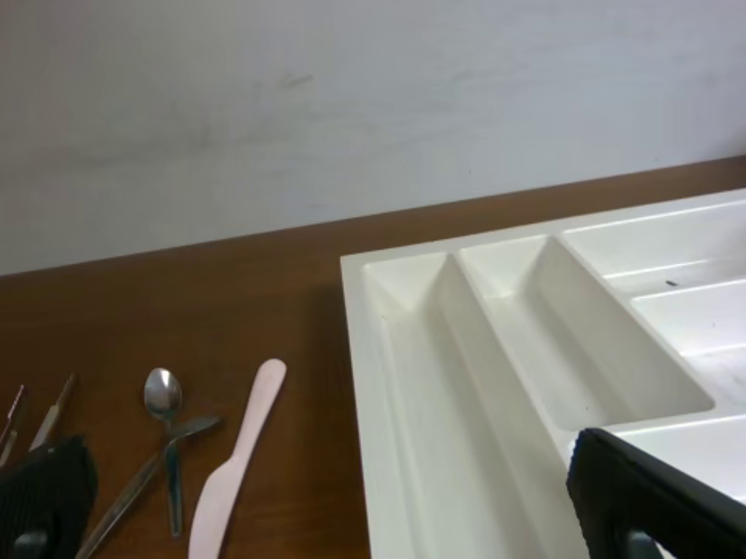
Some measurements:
How far must I push the gripper forward so the fingertips line up with the spoon at (163, 390)?
22.4 cm.
Say the depth of the pink knife.
Approximately 30.1 cm.
You're trying to reach the pink knife. Move left or right?
Confirmed: left.
My fingers vs the spoon at (163, 390): how far apart, left to right?
For the spoon at (163, 390): 12.6 cm to the left.
In the gripper frame, how far must I translate up or down so I'm aligned with the pink knife?
Estimate: 17.6 cm down.
